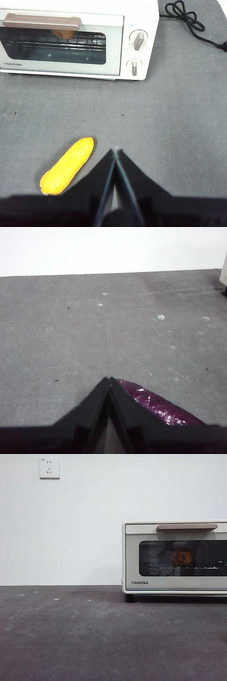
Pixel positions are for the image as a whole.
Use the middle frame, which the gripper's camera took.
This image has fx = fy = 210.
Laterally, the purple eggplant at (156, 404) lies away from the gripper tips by 47 mm to the right.
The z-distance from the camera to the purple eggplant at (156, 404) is 213 mm.
